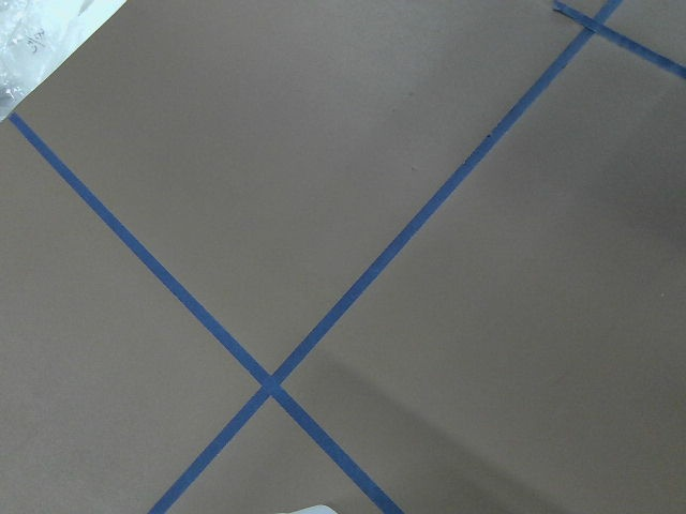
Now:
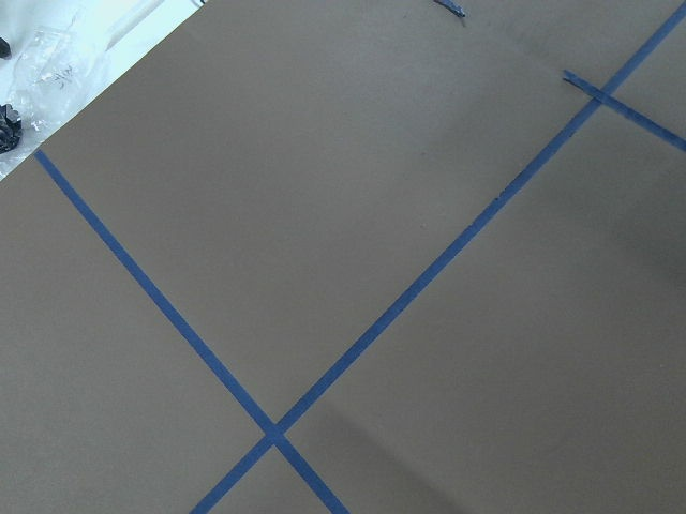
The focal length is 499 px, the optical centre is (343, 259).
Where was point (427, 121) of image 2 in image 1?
[414, 60]
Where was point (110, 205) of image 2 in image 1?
[90, 164]
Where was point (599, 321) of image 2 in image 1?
[598, 254]
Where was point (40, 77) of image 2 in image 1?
[10, 41]
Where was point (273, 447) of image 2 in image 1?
[270, 397]
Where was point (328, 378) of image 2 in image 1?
[323, 326]
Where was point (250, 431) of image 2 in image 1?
[246, 383]
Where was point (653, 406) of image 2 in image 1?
[656, 335]
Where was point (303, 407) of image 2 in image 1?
[299, 356]
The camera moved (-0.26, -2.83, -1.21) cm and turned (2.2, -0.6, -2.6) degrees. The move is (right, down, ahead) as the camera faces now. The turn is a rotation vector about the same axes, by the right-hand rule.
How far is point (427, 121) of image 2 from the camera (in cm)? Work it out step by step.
In image 1: (414, 60)
Lens distortion: small
Corrected for the turn = (414, 60) rotated by (-2.2, 0.6, 2.6) degrees = (427, 85)
Shift in y = 85 − 121 = -36 px
Pixels from centre = 85 − 259 = -174 px
Depth = (focal length × move down − pixels from centre × move ahead) / shift = (499 × (-2.83) − (-174) × (-1.21)) / (-36) = (-1412.17 − 210.54) / (-36) = -1622.71 / (-36) = 45.1 cm
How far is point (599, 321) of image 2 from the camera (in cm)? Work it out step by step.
In image 1: (598, 254)
Lens distortion: small
Corrected for the turn = (598, 254) rotated by (-2.2, 0.6, 2.6) degrees = (604, 285)
Shift in y = 285 − 321 = -36 px
Pixels from centre = 285 − 259 = 26 px
Depth = (focal length × move down − pixels from centre × move ahead) / shift = (499 × (-2.83) − 26 × (-1.21)) / (-36) = (-1412.17 − (-31.46)) / (-36) = -1380.71 / (-36) = 38.4 cm
